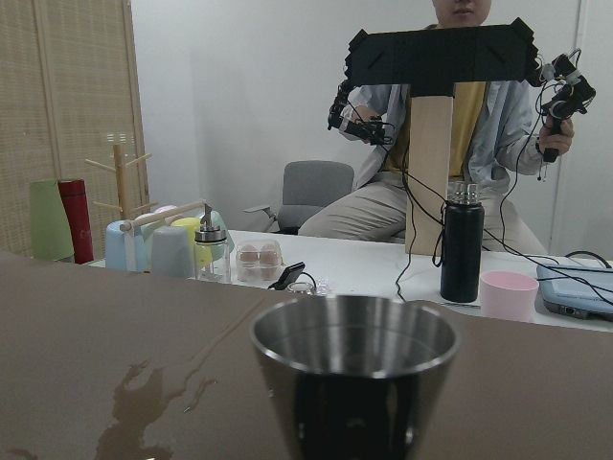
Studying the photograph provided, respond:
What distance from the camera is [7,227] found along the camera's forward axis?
146.3 cm

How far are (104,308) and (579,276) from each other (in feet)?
2.870

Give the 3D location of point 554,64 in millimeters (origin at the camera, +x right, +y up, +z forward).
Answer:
(562, 382, 1010)

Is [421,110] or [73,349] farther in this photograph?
[421,110]

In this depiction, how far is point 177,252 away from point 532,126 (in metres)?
1.264

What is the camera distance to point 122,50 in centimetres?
188.1

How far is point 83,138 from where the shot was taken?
1.732 m

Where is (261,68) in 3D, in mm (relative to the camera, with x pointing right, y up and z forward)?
(-262, 933, 2533)

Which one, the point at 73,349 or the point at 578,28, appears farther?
the point at 578,28

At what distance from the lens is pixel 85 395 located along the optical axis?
39.7 cm

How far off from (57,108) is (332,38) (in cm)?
143.4

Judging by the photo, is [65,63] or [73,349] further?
[65,63]

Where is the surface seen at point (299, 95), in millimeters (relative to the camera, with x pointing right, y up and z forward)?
(-44, 774, 2515)

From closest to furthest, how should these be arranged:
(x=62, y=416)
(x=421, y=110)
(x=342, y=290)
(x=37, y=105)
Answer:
(x=62, y=416) < (x=342, y=290) < (x=421, y=110) < (x=37, y=105)

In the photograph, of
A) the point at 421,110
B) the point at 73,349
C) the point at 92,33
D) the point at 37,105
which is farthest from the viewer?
the point at 92,33

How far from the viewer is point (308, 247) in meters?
1.236

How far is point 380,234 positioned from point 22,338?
1136mm

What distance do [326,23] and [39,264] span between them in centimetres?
208.0

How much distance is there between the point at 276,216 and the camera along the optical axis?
99.78 inches

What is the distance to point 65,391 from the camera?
0.402 m

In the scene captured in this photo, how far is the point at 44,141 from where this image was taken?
5.150ft

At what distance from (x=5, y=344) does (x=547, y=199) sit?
2.351 metres

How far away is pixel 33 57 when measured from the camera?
149.9 cm
